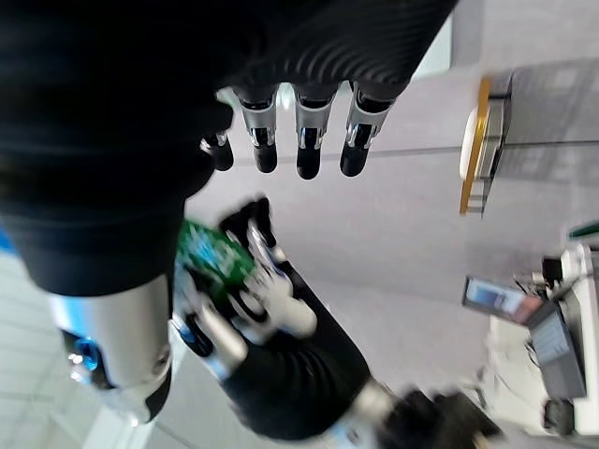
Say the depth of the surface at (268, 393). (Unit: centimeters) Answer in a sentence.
Looking through the camera, the surface at (268, 393) is about 21.5 cm away.
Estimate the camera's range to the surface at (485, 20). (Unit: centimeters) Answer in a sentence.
From the look of it, the surface at (485, 20) is 47.5 cm from the camera.
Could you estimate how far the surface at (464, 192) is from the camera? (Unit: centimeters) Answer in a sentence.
Along the camera's viewing axis, the surface at (464, 192) is 63.6 cm out.
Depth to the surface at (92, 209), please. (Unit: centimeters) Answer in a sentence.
The surface at (92, 209) is at a depth of 7.6 cm.
